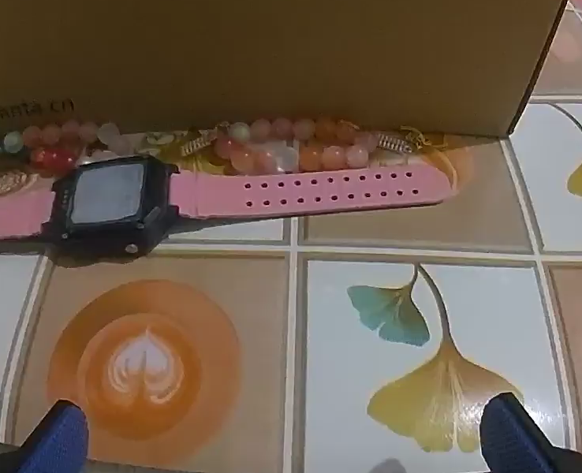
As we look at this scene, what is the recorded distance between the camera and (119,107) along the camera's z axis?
185 mm

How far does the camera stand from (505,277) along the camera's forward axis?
16.0 centimetres

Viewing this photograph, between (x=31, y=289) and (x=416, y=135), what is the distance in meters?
0.163

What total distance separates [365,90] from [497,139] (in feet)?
0.216

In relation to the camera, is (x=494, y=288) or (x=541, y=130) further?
(x=541, y=130)

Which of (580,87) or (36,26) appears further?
(580,87)

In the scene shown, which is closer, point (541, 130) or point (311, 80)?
point (311, 80)

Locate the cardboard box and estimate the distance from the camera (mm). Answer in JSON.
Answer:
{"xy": [222, 9], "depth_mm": 150}

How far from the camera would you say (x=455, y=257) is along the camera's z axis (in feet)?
0.540

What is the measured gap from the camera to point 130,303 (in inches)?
6.02

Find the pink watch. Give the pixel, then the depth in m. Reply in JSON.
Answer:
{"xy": [159, 206], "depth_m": 0.161}

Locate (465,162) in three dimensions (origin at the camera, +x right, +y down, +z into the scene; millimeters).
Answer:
(72, -31, 190)

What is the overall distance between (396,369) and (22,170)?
16.7 centimetres

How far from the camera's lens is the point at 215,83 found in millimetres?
177

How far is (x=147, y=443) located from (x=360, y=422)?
63 millimetres

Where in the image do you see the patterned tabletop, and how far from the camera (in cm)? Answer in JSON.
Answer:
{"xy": [443, 301], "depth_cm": 15.5}

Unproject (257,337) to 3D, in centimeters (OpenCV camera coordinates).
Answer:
(-1.0, 3.1, 14.7)

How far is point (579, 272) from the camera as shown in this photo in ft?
0.524

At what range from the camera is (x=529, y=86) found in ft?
0.569

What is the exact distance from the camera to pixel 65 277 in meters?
0.158
